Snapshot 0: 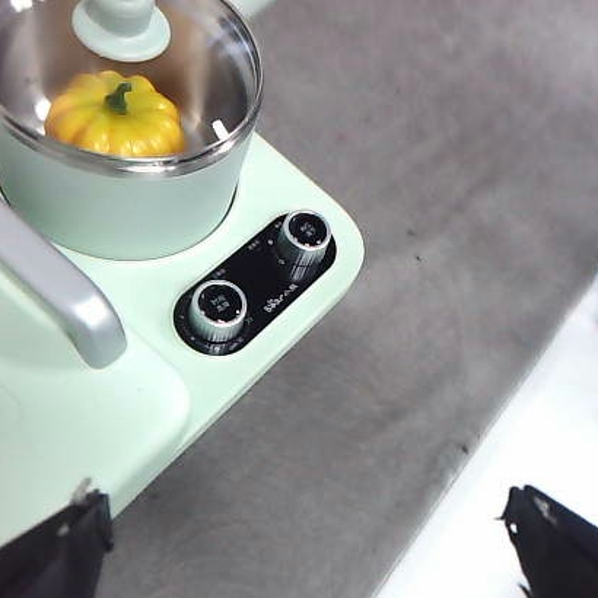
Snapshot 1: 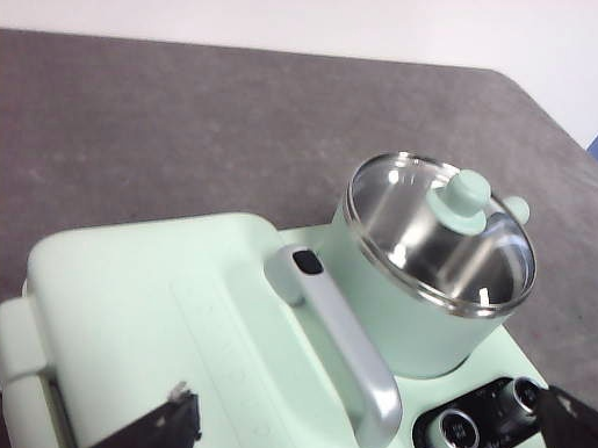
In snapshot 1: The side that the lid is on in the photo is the right.
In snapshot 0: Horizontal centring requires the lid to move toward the right.
